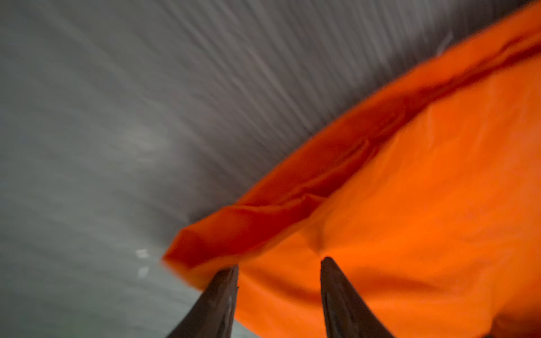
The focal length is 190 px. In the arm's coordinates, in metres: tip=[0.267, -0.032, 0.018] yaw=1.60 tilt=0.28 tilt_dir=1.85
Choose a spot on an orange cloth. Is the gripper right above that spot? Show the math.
Orange cloth: pixel (414, 200)
Where the gripper would land: (271, 260)
Error right in the image ≈ 0.077 m
Error up in the image ≈ 0.027 m
Image right, in the arm's axes = (cos(yaw), sin(yaw)) = (cos(1.60), sin(1.60)) = (-0.029, 1.000)
Image up, in the arm's axes = (-sin(yaw), cos(yaw)) = (-1.000, -0.029)
Move = error right × image right + error up × image up = 0.077 × (-0.029, 1.000) + 0.027 × (-1.000, -0.029) = (-0.029, 0.076) m
Target = tip + move = (0.267, -0.032) + (-0.029, 0.076) = (0.238, 0.044) m
Distance to move = √((-0.029)² + 0.076²) = 0.081 m
Lined up (within 0.02 m)? 0.081 ≥ 0.02, so no
